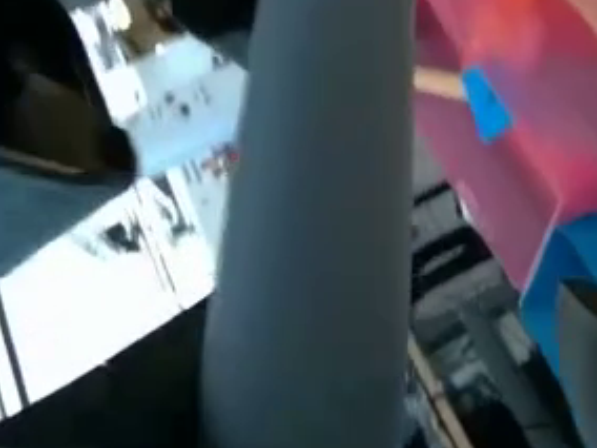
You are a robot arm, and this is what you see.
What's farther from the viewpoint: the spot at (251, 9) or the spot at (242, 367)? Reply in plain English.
Of the two, the spot at (251, 9) and the spot at (242, 367), the farther is the spot at (251, 9).
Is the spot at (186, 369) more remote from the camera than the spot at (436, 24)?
nope
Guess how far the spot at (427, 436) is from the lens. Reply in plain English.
The estimated depth of the spot at (427, 436) from the camera is 126.5 inches.
